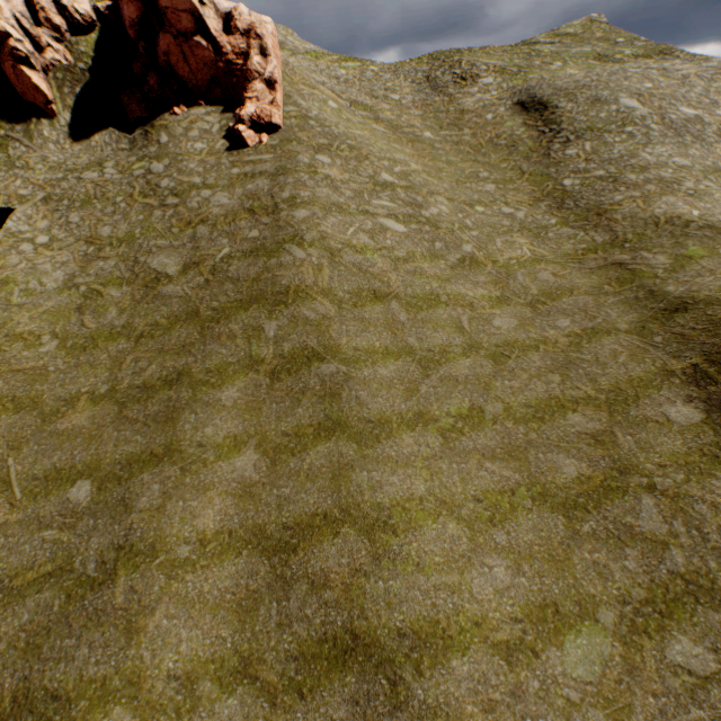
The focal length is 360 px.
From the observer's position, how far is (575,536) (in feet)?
35.2

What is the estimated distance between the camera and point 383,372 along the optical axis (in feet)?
46.4

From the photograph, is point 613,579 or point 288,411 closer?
point 613,579

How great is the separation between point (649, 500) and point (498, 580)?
5.36m

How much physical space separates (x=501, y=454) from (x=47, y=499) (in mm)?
15716

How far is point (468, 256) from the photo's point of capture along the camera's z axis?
19484 millimetres

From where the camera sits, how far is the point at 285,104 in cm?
2505

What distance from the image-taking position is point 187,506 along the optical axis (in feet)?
38.0

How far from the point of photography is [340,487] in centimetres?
1155

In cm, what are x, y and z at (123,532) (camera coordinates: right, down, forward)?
(-746, 541, 1134)

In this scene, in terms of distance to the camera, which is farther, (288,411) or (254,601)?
(288,411)

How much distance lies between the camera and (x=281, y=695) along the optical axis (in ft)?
29.7

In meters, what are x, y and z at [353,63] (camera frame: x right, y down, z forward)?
(-0.82, -33.30, 40.44)

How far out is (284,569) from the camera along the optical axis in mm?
10461

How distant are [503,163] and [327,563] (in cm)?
2888

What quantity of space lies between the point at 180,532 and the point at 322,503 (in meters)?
4.45

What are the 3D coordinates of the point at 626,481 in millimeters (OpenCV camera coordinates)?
(8424, 3829, 11398)

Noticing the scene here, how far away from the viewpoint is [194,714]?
29.1 feet

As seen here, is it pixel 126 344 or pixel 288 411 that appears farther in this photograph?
pixel 126 344

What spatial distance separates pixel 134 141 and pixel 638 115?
35.7 meters

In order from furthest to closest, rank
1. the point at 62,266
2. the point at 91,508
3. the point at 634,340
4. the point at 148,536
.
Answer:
the point at 62,266
the point at 634,340
the point at 91,508
the point at 148,536

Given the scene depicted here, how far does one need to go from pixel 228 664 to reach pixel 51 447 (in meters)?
10.2

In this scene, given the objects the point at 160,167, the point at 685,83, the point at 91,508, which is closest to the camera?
the point at 91,508
